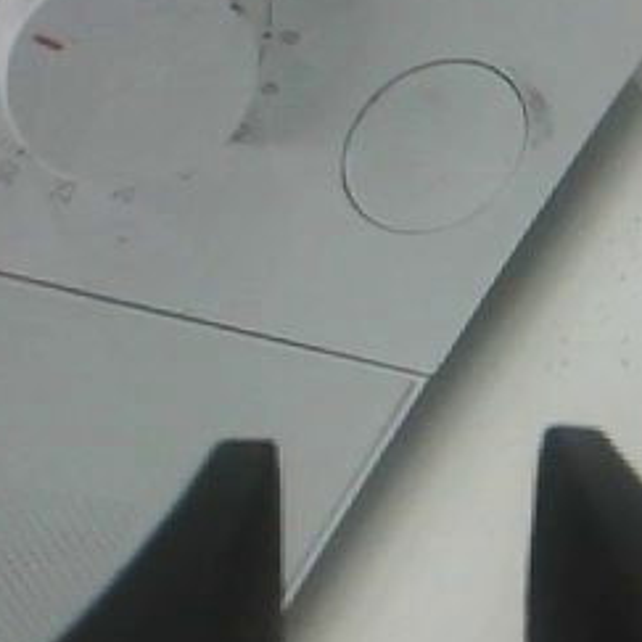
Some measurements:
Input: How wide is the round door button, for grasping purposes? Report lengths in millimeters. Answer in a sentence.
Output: I'd estimate 36 mm.
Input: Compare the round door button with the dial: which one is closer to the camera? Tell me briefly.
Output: Looks like the dial.
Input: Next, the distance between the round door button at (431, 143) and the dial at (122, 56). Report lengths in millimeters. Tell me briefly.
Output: About 66 mm.
